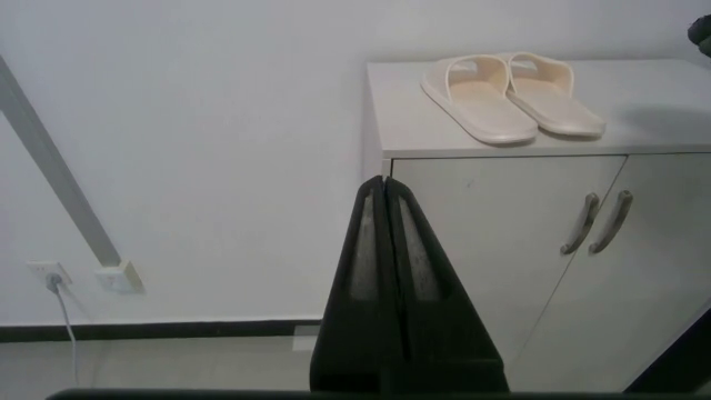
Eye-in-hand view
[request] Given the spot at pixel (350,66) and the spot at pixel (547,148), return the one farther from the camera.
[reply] spot at pixel (350,66)
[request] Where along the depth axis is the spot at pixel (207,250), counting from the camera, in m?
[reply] 0.678
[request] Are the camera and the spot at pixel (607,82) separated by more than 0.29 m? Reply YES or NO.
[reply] YES
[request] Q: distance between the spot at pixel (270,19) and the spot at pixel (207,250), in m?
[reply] 0.428
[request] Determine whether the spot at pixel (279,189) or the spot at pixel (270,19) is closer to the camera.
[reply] spot at pixel (270,19)
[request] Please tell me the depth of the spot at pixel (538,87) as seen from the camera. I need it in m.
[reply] 0.369
